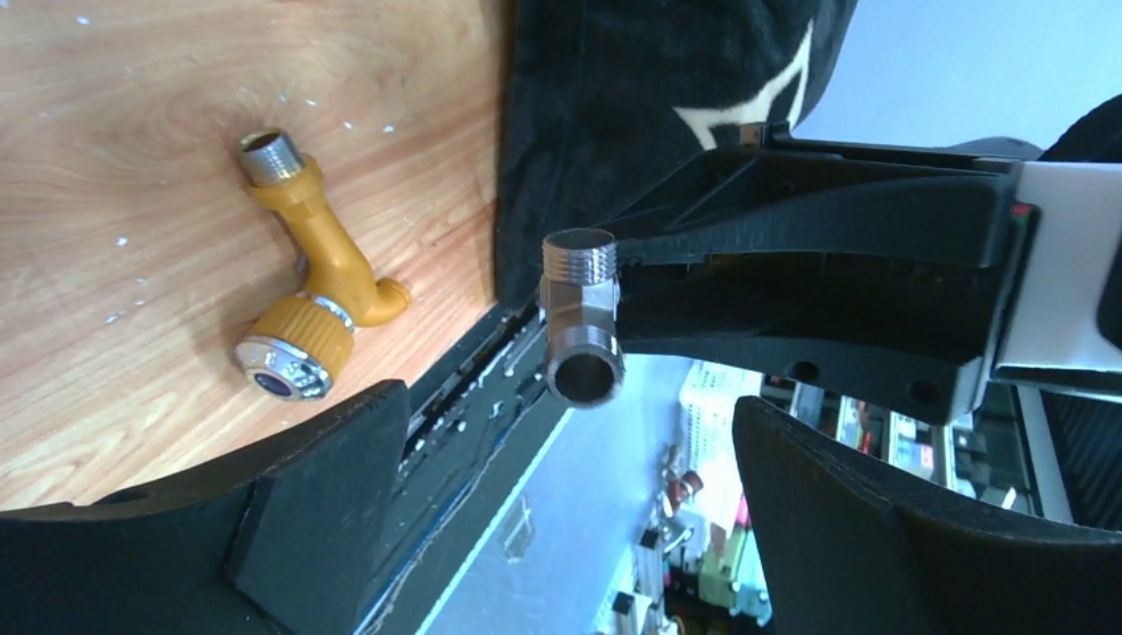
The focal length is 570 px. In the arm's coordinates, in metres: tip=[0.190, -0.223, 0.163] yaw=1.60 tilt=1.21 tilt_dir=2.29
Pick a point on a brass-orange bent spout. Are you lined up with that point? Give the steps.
Brass-orange bent spout: at (294, 349)
Where the gripper would land if it went straight down: (568, 394)
Offset right in the picture ≈ 0.012 m (measured in the arm's xy plane; from this camera angle, the point appears left of the landing spot)
Offset up in the picture ≈ -0.009 m (measured in the arm's xy plane; from this camera angle, the point appears above the landing spot)
Picture right, in the arm's axes = (cos(yaw), sin(yaw)) = (cos(1.60), sin(1.60)) = (-0.029, 1.000)
Picture up, in the arm's axes = (-sin(yaw), cos(yaw)) = (-1.000, -0.029)
Move = offset right · picture right + offset up · picture up = 0.012 · (-0.029, 1.000) + (-0.009) · (-1.000, -0.029) = (0.009, 0.012) m
Target = tip + move = (0.190, -0.223) + (0.009, 0.012) = (0.199, -0.211) m
Length of the move = √(0.009² + 0.012²) = 0.015 m
Lined up (within 0.02 m)? 0.015 < 0.02, so yes
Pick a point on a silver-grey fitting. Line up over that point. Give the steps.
Silver-grey fitting: at (578, 291)
Where the gripper would land if it went straight down: (568, 394)
Offset right in the picture ≈ 0.009 m
Offset up in the picture ≈ 0.025 m
Picture right, in the arm's axes = (cos(yaw), sin(yaw)) = (cos(1.60), sin(1.60)) = (-0.029, 1.000)
Picture up, in the arm's axes = (-sin(yaw), cos(yaw)) = (-1.000, -0.029)
Move = offset right · picture right + offset up · picture up = 0.009 · (-0.029, 1.000) + 0.025 · (-1.000, -0.029) = (-0.025, 0.008) m
Target = tip + move = (0.190, -0.223) + (-0.025, 0.008) = (0.165, -0.215) m
Length of the move = √((-0.025)² + 0.008²) = 0.026 m
Already lined up (within 0.02 m)? 0.026 ≥ 0.02, so no
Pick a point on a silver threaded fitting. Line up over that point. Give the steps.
Silver threaded fitting: at (270, 159)
Where the gripper would land if it went straight down: (568, 394)
Offset right in the picture ≈ 0.018 m (measured in the arm's xy plane; from this camera angle, the point appears left of the landing spot)
Offset up in the picture ≈ 0.061 m
Picture right, in the arm's axes = (cos(yaw), sin(yaw)) = (cos(1.60), sin(1.60)) = (-0.029, 1.000)
Picture up, in the arm's axes = (-sin(yaw), cos(yaw)) = (-1.000, -0.029)
Move = offset right · picture right + offset up · picture up = 0.018 · (-0.029, 1.000) + 0.061 · (-1.000, -0.029) = (-0.062, 0.016) m
Target = tip + move = (0.190, -0.223) + (-0.062, 0.016) = (0.128, -0.207) m
Length of the move = √((-0.062)² + 0.016²) = 0.064 m
Already lined up (within 0.02 m)? 0.064 ≥ 0.02, so no
